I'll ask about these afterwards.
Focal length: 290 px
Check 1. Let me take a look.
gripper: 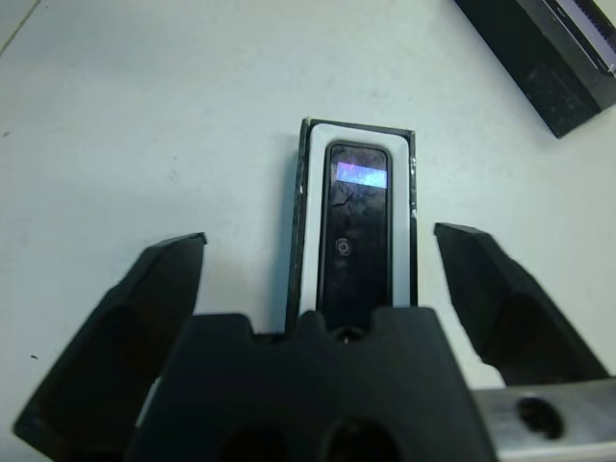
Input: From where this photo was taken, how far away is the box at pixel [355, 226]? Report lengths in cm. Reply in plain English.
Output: I'd estimate 11.1 centimetres.
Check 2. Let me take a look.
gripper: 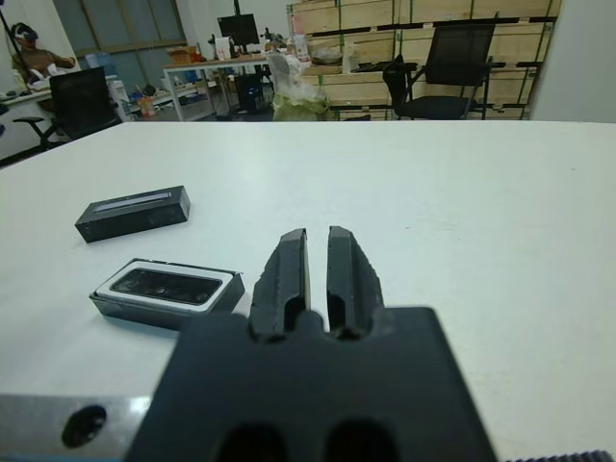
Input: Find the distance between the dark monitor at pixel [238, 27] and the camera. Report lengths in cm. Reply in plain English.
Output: The camera is 327.1 centimetres from the dark monitor at pixel [238, 27].
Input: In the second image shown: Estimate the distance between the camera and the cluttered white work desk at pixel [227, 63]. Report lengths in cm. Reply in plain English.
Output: It's 283.6 centimetres away.
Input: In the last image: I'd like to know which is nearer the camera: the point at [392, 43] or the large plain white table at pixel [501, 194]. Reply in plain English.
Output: That's the large plain white table at pixel [501, 194].
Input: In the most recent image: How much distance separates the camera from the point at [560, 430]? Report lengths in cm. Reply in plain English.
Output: That's 14.2 centimetres.
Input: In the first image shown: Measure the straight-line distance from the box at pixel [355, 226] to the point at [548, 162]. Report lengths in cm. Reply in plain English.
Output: Best guess: 12.4 centimetres.
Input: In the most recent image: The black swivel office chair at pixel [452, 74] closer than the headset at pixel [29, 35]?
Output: yes
